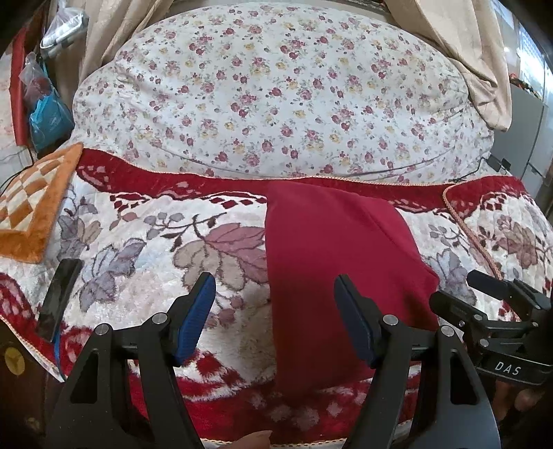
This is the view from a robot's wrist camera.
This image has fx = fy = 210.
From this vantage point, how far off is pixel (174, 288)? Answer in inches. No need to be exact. Roughly 9 in.
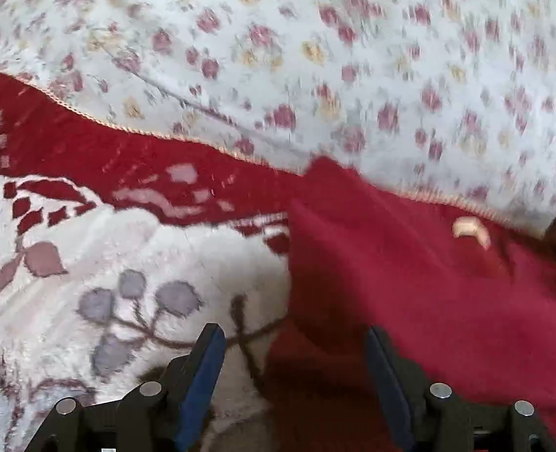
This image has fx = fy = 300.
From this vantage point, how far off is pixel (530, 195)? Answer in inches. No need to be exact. Roughly 13 in.
